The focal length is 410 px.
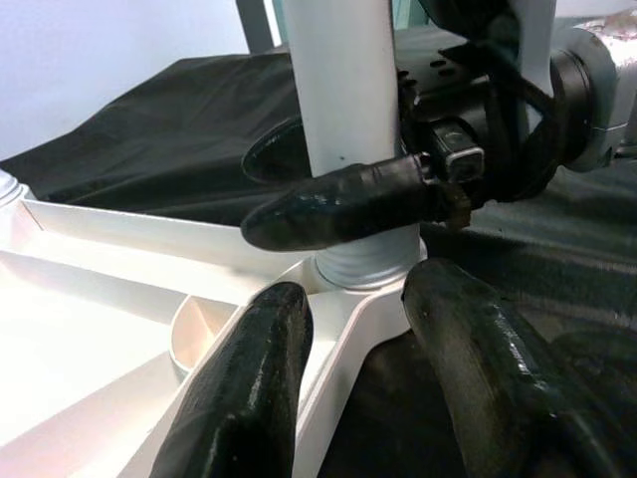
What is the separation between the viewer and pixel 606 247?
0.23 metres

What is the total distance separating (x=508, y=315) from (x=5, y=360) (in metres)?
0.29

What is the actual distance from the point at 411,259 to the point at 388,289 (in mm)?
17

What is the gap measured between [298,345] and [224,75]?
1.860 feet

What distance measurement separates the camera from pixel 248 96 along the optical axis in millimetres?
500

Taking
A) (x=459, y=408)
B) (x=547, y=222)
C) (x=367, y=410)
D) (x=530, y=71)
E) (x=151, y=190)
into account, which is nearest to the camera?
(x=459, y=408)

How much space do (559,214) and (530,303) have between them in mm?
78

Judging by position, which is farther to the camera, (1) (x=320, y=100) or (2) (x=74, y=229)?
(2) (x=74, y=229)

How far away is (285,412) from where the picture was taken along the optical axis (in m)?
0.07

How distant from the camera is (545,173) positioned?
0.15 metres

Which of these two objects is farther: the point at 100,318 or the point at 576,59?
the point at 100,318

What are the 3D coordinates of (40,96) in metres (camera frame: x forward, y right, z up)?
(0.542, -0.381, 0.192)

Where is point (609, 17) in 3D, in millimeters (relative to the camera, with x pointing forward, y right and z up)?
(148, 105, 81)

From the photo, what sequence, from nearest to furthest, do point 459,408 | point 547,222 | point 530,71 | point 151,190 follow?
1. point 459,408
2. point 530,71
3. point 547,222
4. point 151,190

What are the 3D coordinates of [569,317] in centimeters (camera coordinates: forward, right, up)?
(19.9, 12.2, -3.9)

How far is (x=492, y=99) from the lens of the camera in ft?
0.46

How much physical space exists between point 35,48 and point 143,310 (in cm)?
48.8

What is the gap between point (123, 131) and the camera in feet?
1.58

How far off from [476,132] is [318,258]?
0.09 metres

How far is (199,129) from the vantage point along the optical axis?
1.474 ft

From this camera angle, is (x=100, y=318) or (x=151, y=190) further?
(x=151, y=190)

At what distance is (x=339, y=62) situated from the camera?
0.449ft

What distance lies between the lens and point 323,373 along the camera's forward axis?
155 millimetres
